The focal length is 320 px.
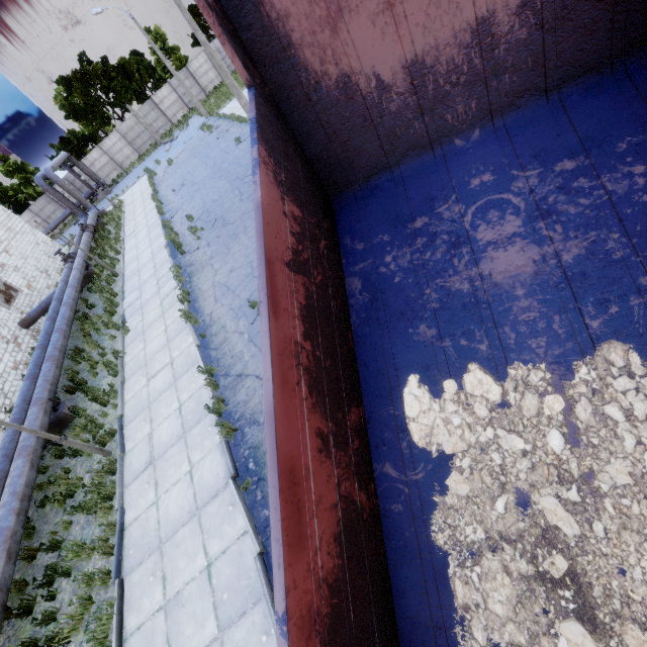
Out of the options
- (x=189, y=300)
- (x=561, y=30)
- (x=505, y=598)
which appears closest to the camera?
(x=505, y=598)

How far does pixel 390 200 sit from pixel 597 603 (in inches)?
136

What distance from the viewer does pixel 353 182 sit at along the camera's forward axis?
3566 mm

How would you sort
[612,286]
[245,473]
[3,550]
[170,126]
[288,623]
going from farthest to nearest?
[170,126] > [3,550] > [245,473] > [612,286] > [288,623]

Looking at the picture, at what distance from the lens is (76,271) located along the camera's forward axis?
1838 centimetres

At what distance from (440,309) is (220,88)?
44054mm

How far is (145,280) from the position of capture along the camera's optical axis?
15383mm

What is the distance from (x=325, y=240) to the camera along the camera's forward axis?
3.23 meters

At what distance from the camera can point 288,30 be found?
8.73 feet

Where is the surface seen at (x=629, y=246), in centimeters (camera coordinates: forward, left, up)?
(233, -220, 56)

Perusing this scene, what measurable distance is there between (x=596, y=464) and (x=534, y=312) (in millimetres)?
1092

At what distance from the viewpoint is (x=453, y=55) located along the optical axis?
105 inches

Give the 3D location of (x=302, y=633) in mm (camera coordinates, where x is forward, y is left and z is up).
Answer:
(1585, 102, -1518)

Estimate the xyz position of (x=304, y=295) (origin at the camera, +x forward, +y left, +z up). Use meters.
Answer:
(2.53, 0.15, 0.22)

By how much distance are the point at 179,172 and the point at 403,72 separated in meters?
27.0

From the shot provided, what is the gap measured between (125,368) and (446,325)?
38.8ft

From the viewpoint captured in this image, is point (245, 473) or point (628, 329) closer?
point (628, 329)

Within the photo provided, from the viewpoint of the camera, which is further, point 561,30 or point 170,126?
point 170,126

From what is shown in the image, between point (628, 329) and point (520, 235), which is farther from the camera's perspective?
point (520, 235)

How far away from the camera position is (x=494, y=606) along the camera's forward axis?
219cm

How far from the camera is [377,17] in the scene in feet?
8.38

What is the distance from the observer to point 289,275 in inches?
94.6

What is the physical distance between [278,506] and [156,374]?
32.1ft
